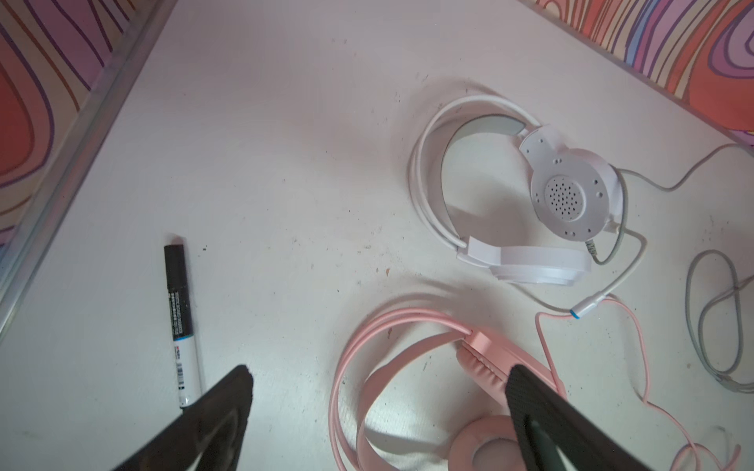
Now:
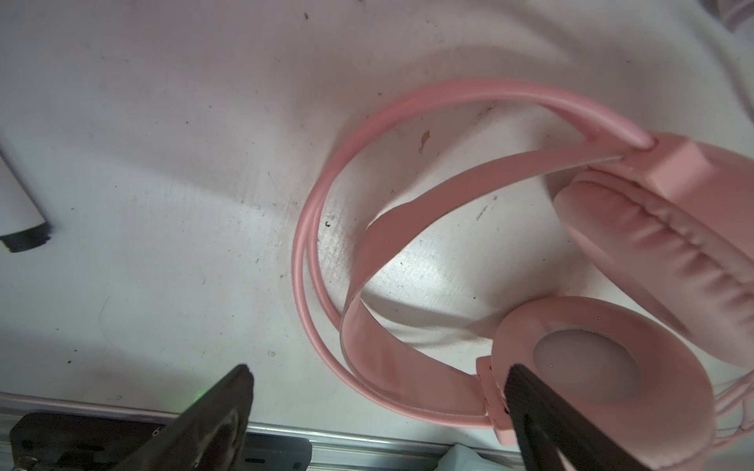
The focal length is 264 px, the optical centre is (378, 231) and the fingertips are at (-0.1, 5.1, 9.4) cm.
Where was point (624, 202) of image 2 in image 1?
[471, 356]
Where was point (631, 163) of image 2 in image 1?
[466, 341]
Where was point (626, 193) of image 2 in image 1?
[472, 352]
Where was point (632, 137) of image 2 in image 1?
[464, 331]
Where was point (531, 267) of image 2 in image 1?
[462, 398]
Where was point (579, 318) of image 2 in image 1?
[497, 430]
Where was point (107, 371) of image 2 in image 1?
out of view
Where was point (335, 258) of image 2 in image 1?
[347, 403]
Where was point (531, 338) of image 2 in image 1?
[471, 451]
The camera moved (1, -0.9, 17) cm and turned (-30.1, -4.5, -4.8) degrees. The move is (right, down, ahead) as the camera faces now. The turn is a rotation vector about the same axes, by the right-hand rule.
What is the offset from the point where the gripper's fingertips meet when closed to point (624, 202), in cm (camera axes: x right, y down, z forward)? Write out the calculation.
Match in image 1: (471, 356)
Lens distortion: small
Without the rotation = (471, 356) rotated by (30.1, 4.5, 4.8) degrees = (480, 218)
Disparity in x = 480 - 624 = -144 px
Pixels from centre = 480 - 378 = 102 px
Depth = (focal length · move right - pixels from centre · move ahead) / disparity = (264 · 1 - 102 · 17) / (-144) = (264 - 1734) / (-144) = -1470 / (-144) = 10.2 cm
Right of the camera = (x - centre x) · depth / focal length = (624 - 378) · 10.2 / 264 = 9.5 cm
Down from the camera = (y - centre y) · depth / focal length = (202 - 231) · 10.2 / 264 = -1.1 cm
Offset = (right, down, depth) - fingertips = (9.5, -1.1, 10.2) - (-0.1, 5.1, 9.4) = (9.6, -6.2, 0.8) cm
Would closing now pinch that exact spot? no
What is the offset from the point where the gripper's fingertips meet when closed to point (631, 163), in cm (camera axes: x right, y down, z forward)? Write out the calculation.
Match in image 1: (466, 341)
Lens distortion: small
Without the rotation = (466, 341) rotated by (30.1, 4.5, 4.8) degrees = (479, 205)
Disparity in x = 479 - 631 = -152 px
Pixels from centre = 479 - 378 = 101 px
Depth = (focal length · move right - pixels from centre · move ahead) / disparity = (264 · 1 - 101 · 17) / (-152) = (264 - 1717) / (-152) = -1453 / (-152) = 9.6 cm
Right of the camera ≈ 9.2 cm
Down from the camera ≈ -2.3 cm
Offset = (right, down, depth) - fingertips = (9.2, -2.3, 9.6) - (-0.1, 5.1, 9.4) = (9.3, -7.4, 0.2) cm
Would closing now pinch that exact spot? no
